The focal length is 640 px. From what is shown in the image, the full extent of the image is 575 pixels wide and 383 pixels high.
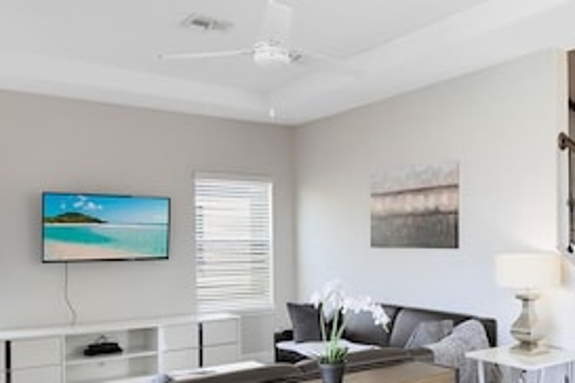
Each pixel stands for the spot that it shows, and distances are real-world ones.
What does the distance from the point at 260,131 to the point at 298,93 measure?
1.26 meters

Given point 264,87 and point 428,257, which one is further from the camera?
point 264,87

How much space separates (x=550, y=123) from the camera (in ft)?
14.7

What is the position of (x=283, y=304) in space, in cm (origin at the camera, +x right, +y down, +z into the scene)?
(-2, 134, 776)

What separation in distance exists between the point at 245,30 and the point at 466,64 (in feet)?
5.54

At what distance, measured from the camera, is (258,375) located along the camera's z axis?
3071mm

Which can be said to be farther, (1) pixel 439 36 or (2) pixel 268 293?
(2) pixel 268 293

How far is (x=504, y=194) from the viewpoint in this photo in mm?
4855

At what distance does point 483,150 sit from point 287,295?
352cm

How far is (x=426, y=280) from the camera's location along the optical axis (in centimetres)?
570

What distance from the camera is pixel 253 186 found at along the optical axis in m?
7.84

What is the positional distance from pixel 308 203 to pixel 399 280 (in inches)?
75.2

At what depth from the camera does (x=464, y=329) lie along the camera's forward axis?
15.7 ft

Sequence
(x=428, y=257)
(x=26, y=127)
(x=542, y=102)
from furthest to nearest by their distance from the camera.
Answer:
1. (x=26, y=127)
2. (x=428, y=257)
3. (x=542, y=102)

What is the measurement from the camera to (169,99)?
6821 mm

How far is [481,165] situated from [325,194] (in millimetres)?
2498

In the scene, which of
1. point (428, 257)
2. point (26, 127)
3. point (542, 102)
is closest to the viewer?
point (542, 102)

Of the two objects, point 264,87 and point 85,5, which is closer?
point 85,5

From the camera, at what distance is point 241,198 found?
25.5ft

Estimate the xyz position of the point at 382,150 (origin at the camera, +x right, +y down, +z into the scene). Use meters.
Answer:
(0.94, -0.40, 6.36)

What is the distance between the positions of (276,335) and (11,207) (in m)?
2.75

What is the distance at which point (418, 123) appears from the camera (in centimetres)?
585

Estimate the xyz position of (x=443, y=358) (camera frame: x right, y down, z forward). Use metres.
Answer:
(1.11, 1.21, 4.47)
